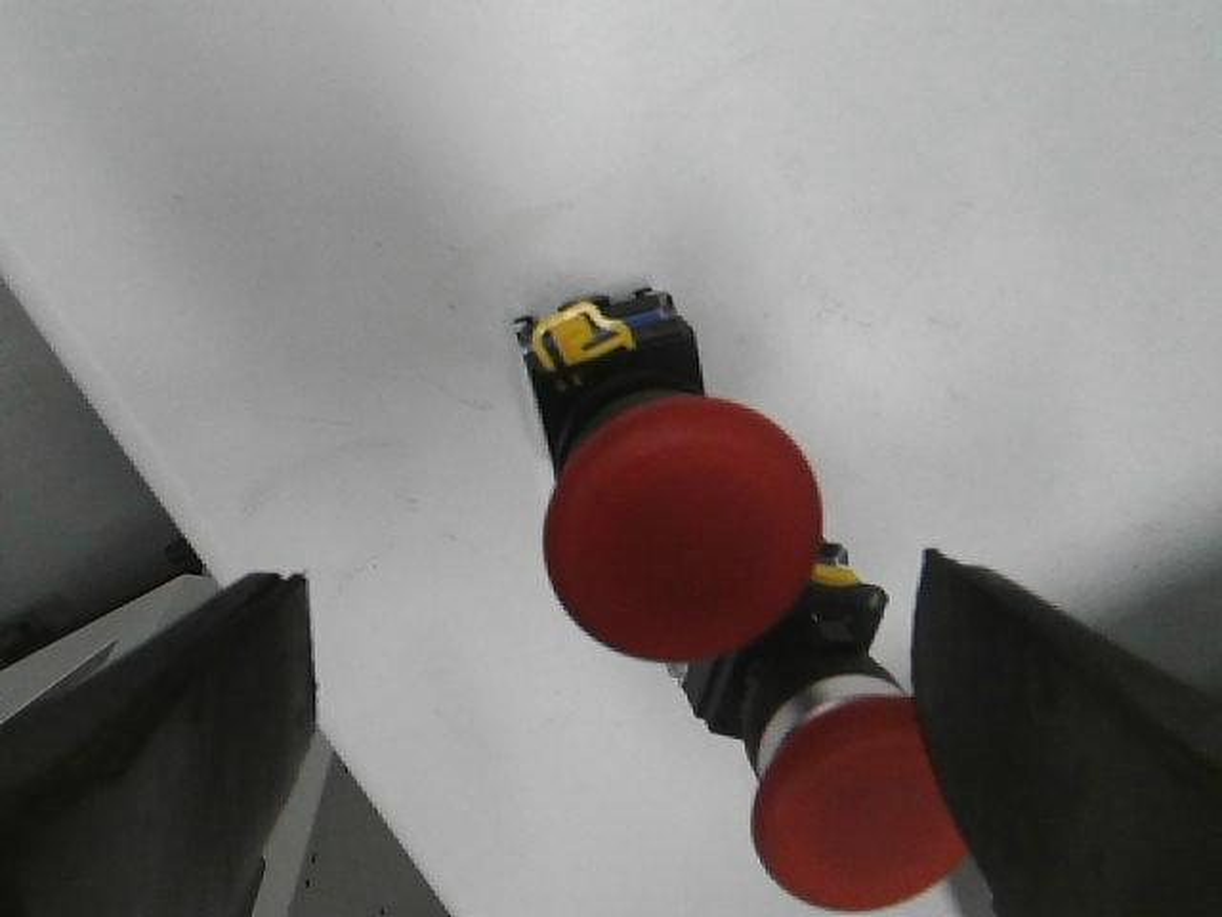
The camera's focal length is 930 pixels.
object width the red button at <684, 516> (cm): 3.7
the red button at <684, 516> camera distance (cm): 12.2
